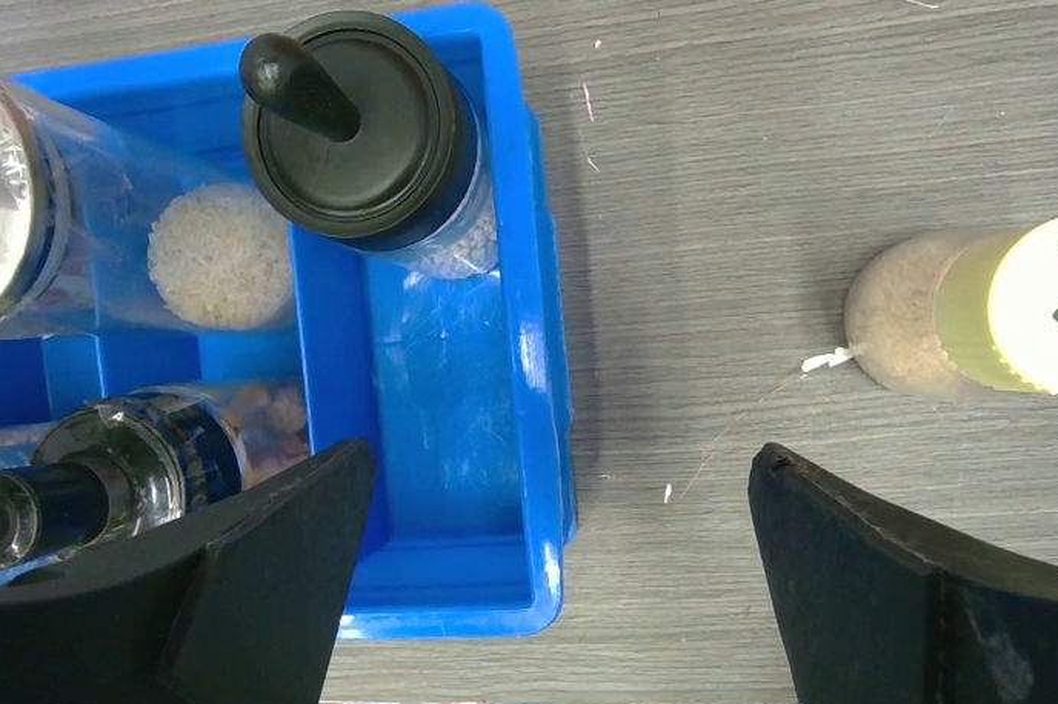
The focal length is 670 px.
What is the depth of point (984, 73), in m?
0.263
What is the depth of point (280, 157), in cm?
18.0
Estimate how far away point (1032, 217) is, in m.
0.264
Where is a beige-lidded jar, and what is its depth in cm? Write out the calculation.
Location: (1040, 308)
Opposite edges: (1016, 229), (1018, 390)
Size in the image = sqrt((1018 - 1016)^2 + (390 - 229)^2) = 161 px
Physical size: about 4.2 cm
Distance = focal length * physical size / size in the image = 670 * 4.2 / 161 = 17.5 cm
